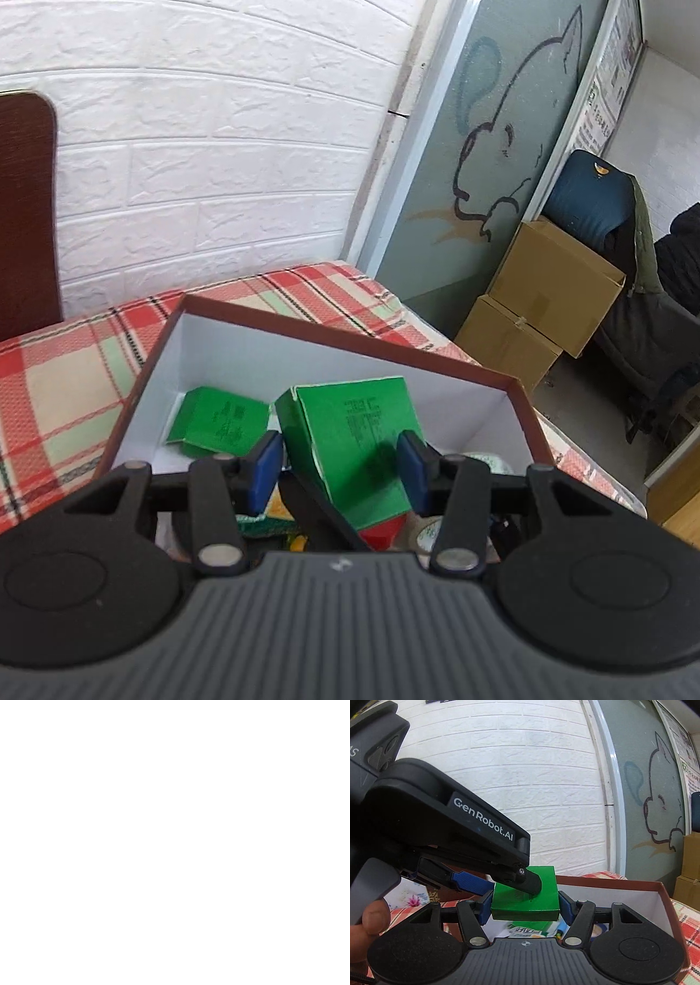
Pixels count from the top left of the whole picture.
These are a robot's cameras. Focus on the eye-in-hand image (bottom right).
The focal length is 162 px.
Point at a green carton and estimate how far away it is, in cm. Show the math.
Pixel: (525, 900)
Edges: (493, 894), (558, 894)
Size in the image = 558 - 493 = 65 px
Actual size ~ 4.9 cm
Depth = focal length * actual size / size in the image = 162 * 4.9 / 65 = 12.2 cm
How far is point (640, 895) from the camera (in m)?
0.200
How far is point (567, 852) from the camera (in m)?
0.545
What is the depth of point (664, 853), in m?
0.705
